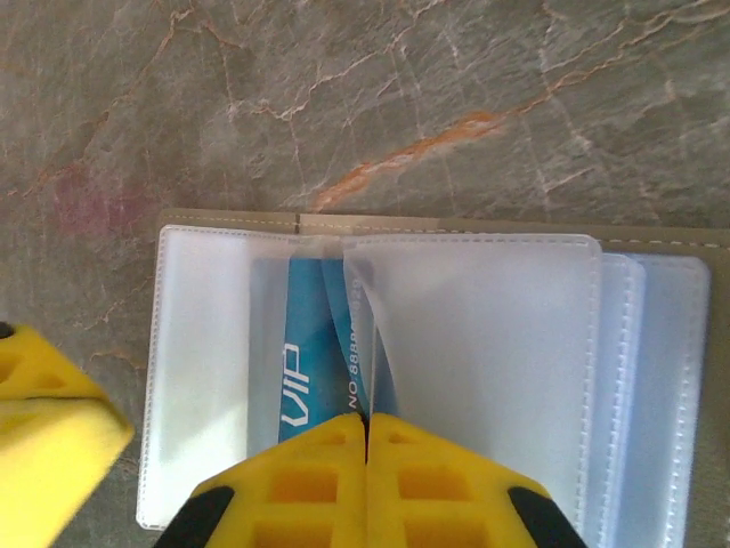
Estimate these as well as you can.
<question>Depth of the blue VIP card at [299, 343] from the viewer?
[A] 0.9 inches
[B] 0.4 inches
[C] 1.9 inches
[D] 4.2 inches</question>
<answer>D</answer>
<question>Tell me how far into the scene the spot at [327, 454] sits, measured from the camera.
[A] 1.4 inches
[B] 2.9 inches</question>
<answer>B</answer>
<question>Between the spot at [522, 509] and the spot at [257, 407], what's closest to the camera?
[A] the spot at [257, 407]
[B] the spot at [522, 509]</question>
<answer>B</answer>
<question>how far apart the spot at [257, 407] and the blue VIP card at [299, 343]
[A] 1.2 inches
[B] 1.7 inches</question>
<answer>A</answer>
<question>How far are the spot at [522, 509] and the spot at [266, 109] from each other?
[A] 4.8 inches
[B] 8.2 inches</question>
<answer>A</answer>
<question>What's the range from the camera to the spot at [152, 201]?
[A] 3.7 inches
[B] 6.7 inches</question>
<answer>B</answer>
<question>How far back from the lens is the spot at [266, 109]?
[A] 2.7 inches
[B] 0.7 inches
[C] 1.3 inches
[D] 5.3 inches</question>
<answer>D</answer>
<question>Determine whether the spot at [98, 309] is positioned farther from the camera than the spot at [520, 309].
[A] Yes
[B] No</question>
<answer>A</answer>
